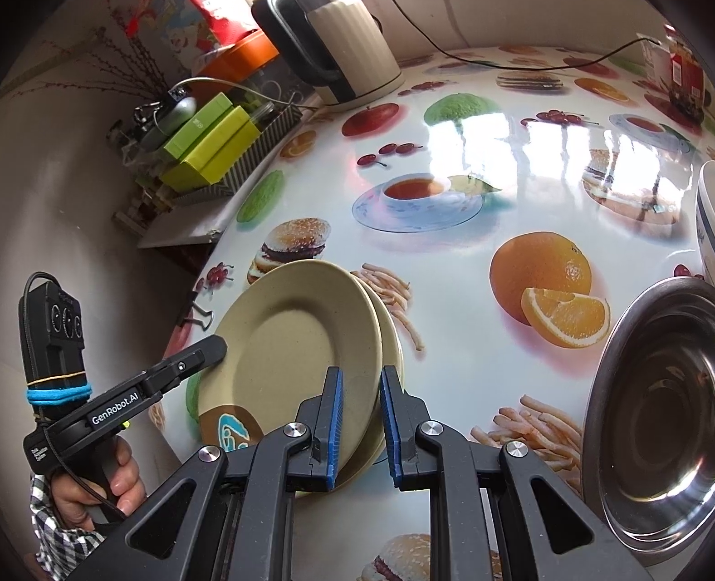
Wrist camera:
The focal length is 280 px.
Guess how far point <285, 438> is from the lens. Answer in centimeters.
About 7.2 centimeters.
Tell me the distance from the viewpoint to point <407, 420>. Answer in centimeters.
About 8.2 centimeters.
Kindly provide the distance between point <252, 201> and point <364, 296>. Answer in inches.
About 11.3 inches.
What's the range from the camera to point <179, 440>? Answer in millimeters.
About 211 millimeters.
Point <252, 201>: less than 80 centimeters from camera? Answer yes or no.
Yes.
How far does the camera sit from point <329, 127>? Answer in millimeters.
About 363 millimeters.
